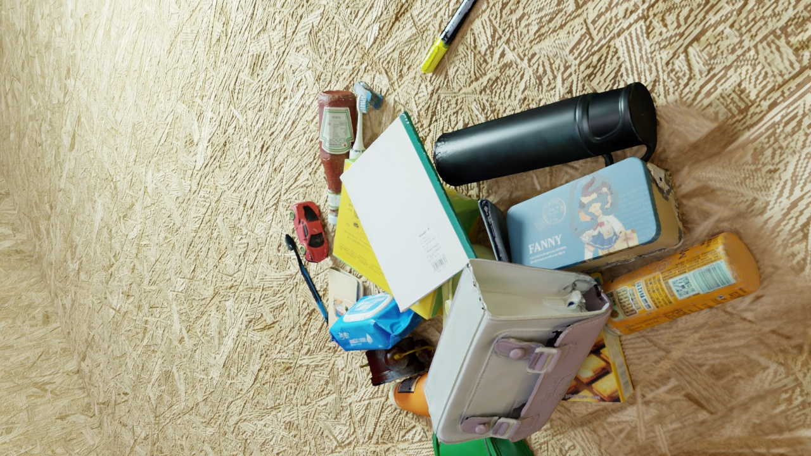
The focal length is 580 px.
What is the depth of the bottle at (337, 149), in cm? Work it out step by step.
Edges: (335, 90), (335, 224)
Actual size ≈ 20.5 cm
Size in pixels = 224 - 90 = 134 px
Distance from the camera = focal length * actual size / size in pixels = 580 * 20.5 / 134 = 88.7 cm
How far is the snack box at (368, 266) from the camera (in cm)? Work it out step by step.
Edges: (333, 239), (475, 239)
Actual size ≈ 19.7 cm
Size in pixels = 475 - 333 = 142 px
Distance from the camera = focal length * actual size / size in pixels = 580 * 19.7 / 142 = 80.5 cm
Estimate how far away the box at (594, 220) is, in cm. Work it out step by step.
Edges: (509, 247), (674, 194)
Actual size ≈ 17.9 cm
Size in pixels = sqrt((674 - 509)^2 + (247 - 194)^2) = 173 px
Distance from the camera = focal length * actual size / size in pixels = 580 * 17.9 / 173 = 60.0 cm
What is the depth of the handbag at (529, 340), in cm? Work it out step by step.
Edges: (591, 278), (440, 440)
Actual size ≈ 23.1 cm
Size in pixels = sqrt((591 - 440)^2 + (440 - 278)^2) = 221 px
Distance from the camera = focal length * actual size / size in pixels = 580 * 23.1 / 221 = 60.6 cm
